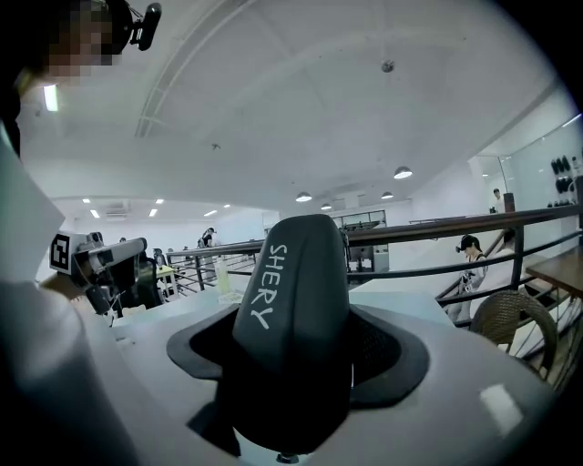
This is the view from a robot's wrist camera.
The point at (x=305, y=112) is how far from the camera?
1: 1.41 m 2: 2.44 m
2
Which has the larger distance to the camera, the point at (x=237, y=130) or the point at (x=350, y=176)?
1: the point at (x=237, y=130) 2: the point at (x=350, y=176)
2
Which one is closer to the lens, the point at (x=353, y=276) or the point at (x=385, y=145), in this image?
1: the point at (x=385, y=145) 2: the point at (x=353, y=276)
2
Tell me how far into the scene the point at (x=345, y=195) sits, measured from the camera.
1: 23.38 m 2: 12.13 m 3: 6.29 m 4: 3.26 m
3
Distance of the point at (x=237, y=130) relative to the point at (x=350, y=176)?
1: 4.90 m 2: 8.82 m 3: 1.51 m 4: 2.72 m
1
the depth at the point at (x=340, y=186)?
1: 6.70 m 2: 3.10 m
1
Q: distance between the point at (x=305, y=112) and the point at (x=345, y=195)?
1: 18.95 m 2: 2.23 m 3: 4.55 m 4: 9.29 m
3
